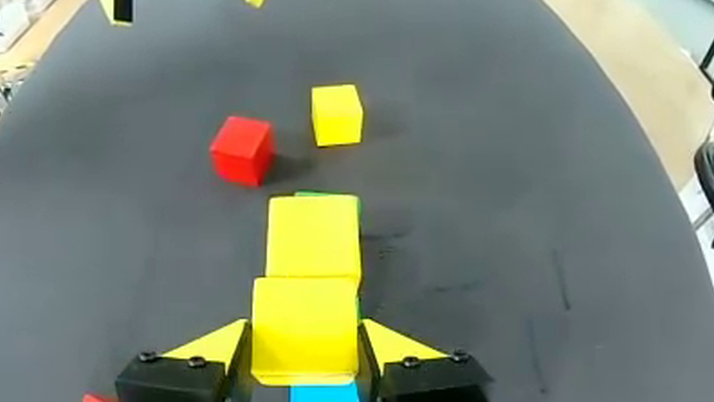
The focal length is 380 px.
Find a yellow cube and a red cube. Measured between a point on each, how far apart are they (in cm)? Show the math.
Yellow cube: at (336, 109), depth ≈ 24.7 cm
Red cube: at (244, 145), depth ≈ 22.9 cm
Gap across the image ≈ 6.2 cm
Depth gap = 24.7 - 22.9 = 1.8 cm
Distance = √(gap across the image² + depth gap²) = √(6.2² + 1.8²) = 6.5 cm
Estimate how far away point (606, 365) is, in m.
0.162
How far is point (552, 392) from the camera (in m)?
0.158
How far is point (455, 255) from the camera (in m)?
0.213
